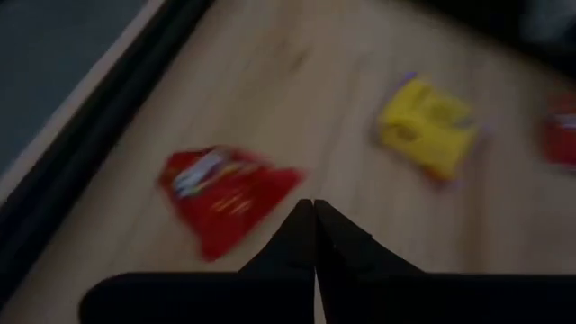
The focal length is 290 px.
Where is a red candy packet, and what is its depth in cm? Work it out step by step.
Location: (225, 194)
Endpoints: (188, 150), (258, 222)
Span in pixels = sqrt((258 - 188)^2 + (222 - 150)^2) = 100 px
Real span ≈ 6.4 cm
Distance = focal length * real span / span in pixels = 290 * 6.4 / 100 = 18.6 cm
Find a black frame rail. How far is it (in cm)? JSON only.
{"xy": [99, 135], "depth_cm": 17.4}
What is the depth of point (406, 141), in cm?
21.9
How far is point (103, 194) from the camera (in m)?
0.166
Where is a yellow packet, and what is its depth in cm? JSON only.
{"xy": [427, 135], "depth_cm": 22.0}
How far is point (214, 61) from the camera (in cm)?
21.1
